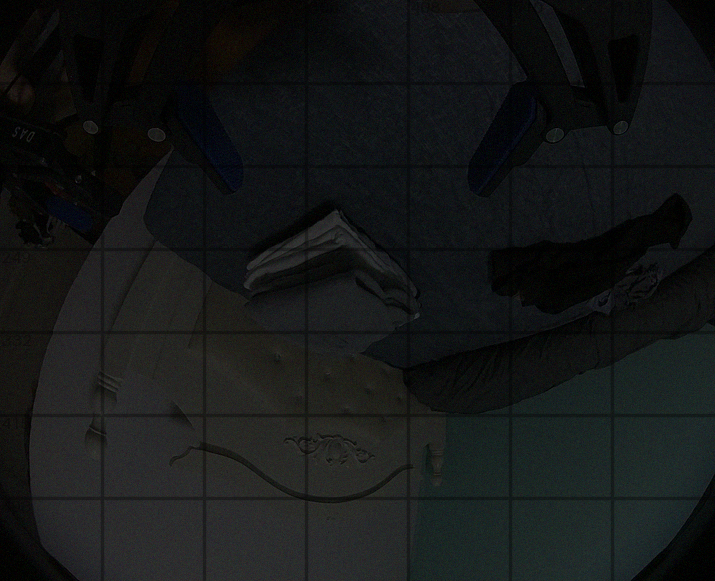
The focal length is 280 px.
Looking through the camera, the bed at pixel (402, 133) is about 371 millimetres away.
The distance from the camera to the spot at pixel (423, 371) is 1029 millimetres.
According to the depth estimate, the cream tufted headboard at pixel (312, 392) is 774 millimetres from the camera.
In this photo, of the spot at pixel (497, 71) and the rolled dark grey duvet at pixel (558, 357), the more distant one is the rolled dark grey duvet at pixel (558, 357).
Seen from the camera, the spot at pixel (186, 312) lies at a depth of 601 millimetres.
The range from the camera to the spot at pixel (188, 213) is 491 millimetres.
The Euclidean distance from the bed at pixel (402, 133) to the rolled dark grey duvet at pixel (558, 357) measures 891 millimetres.
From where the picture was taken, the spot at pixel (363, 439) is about 848 millimetres away.
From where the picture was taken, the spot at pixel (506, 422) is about 1022 millimetres away.
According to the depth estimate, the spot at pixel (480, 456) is 1011 millimetres from the camera.
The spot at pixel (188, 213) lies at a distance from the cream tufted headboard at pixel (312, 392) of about 601 millimetres.
